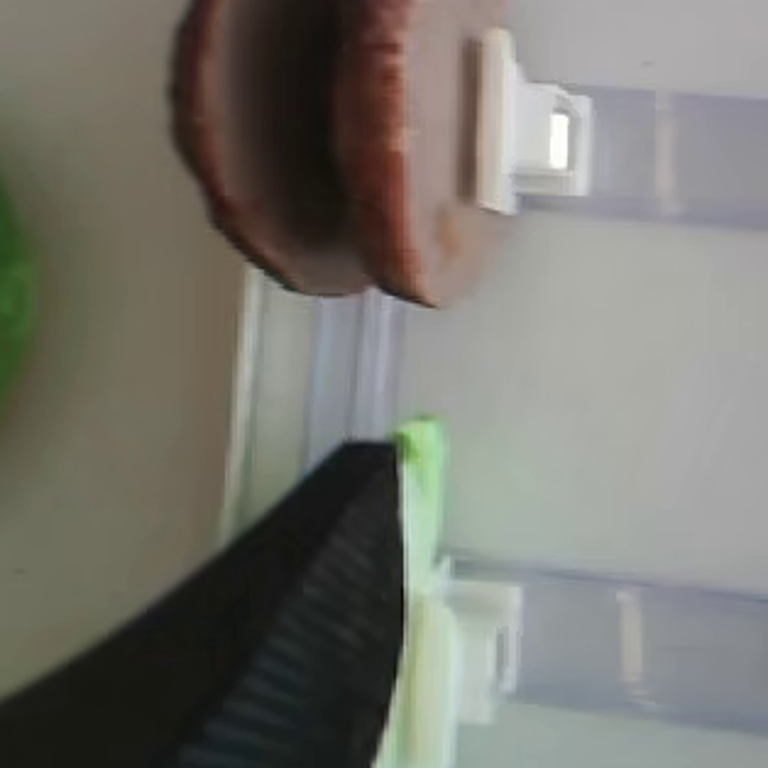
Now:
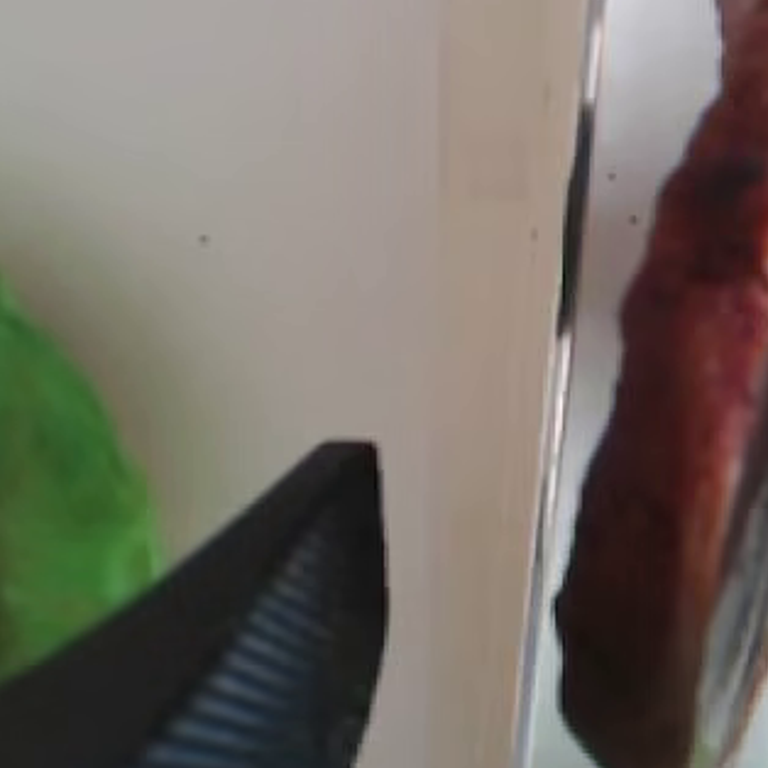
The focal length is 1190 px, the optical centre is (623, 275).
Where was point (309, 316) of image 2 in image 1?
[139, 170]
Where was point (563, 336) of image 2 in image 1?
hidden
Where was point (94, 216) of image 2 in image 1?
[23, 116]
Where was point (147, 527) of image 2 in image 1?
[26, 270]
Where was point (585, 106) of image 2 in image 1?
hidden
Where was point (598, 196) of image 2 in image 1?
hidden
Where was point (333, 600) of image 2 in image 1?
on the gripper
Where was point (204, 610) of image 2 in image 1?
on the gripper
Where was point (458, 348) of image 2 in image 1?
hidden
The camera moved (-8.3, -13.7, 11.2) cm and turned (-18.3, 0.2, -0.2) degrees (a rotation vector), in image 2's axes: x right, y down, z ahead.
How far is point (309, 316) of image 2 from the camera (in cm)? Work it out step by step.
Match in image 1: (139, 170)
Lens distortion: small
With the camera's turn undone = (139, 170) rotated by (18.3, -0.2, 0.2) degrees = (94, -241)
Disparity in y = -241 - 316 = -557 px
Pixels from centre = -241 - 275 = -516 px
Depth = (focal length * move down - pixels from centre * move ahead) / disparity = (1190 * (-13.7) - (-516) * 11.2) / (-557) = (-16303 - (-5779.2)) / (-557) = -10523.8 / (-557) = 18.9 cm
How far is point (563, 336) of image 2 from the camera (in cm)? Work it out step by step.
Match in image 1: hidden, so can't triangulate
Depth by eye ≈ 18.6 cm
